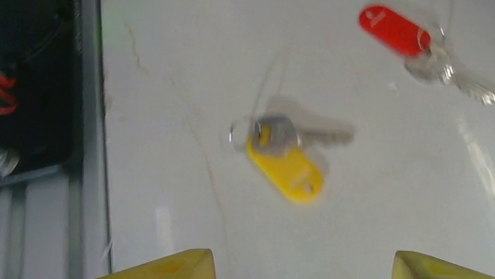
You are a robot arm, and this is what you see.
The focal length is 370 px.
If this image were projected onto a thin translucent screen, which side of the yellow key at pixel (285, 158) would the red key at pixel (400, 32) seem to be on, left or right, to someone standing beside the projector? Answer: right
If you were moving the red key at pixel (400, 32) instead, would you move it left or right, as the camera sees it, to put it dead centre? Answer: left
